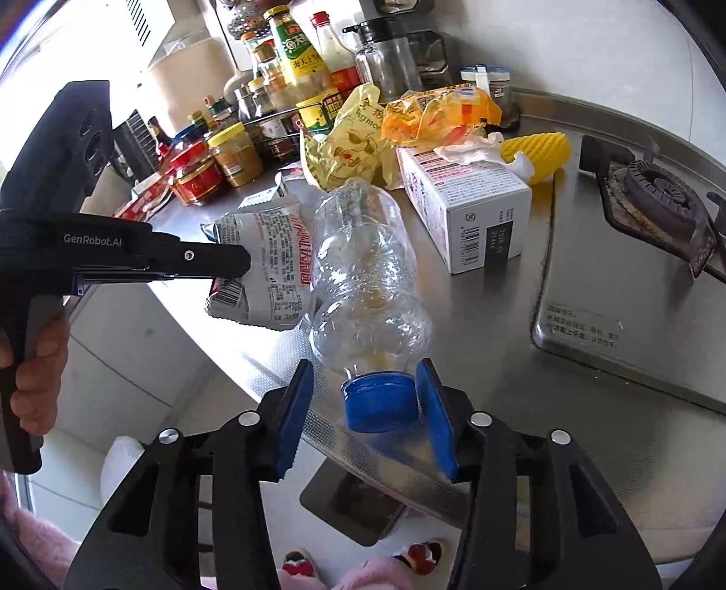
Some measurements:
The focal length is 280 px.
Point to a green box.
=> No green box in this image
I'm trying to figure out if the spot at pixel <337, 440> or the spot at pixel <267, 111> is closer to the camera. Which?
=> The spot at pixel <337, 440>
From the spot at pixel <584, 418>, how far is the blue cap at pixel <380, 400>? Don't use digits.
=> Eleven centimetres
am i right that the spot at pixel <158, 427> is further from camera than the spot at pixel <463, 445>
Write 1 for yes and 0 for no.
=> 1
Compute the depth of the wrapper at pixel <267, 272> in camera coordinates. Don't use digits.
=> Sixteen centimetres
